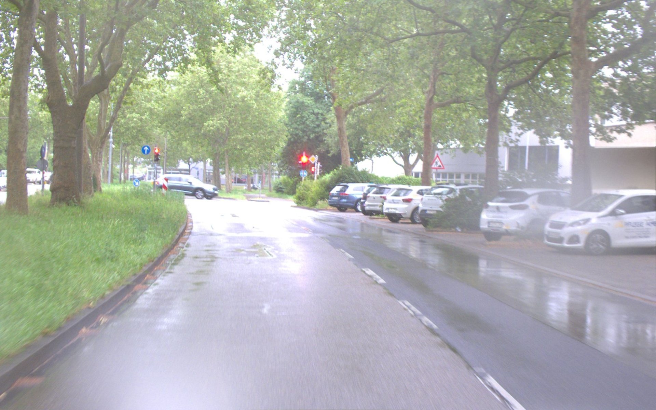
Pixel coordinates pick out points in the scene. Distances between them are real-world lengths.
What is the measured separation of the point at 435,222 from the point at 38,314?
26.8 metres

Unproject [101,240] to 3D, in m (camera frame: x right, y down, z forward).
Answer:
(-3.59, 0.62, 18.77)

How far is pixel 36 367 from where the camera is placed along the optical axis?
29.5 feet

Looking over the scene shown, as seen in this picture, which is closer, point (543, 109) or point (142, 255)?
point (142, 255)

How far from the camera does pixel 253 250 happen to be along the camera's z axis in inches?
916

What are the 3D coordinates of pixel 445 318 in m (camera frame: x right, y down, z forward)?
(1.31, 1.28, 12.89)

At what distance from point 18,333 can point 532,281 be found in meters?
22.2

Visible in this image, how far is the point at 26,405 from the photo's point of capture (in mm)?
8425

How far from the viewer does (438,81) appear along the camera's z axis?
174 feet

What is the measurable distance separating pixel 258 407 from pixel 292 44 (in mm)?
51294

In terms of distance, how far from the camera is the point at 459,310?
13702 mm

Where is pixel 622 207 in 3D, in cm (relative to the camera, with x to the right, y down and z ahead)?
(666, 15, 2627)

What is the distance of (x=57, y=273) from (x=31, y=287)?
60 centimetres

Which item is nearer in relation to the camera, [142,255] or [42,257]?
[42,257]

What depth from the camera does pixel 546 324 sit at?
12.9 metres

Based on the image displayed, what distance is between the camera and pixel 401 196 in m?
45.2

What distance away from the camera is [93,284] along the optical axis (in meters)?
12.5

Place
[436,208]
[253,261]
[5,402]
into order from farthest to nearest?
1. [436,208]
2. [253,261]
3. [5,402]

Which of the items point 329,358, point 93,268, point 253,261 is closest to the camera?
point 329,358

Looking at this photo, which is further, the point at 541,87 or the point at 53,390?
the point at 541,87

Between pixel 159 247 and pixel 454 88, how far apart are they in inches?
1262

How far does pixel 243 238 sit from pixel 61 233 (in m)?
8.21

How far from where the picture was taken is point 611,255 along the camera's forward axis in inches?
964
